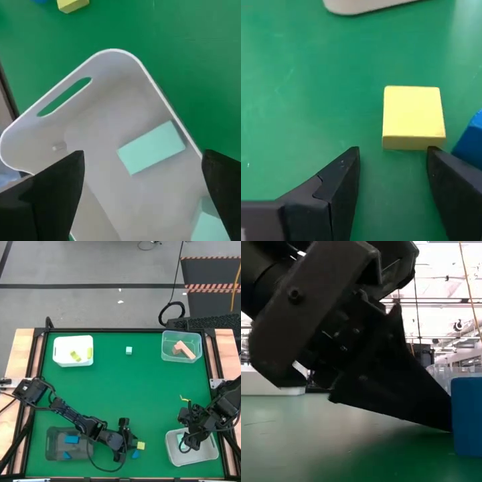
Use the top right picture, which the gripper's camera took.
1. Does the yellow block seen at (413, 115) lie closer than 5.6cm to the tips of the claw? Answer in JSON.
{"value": true}
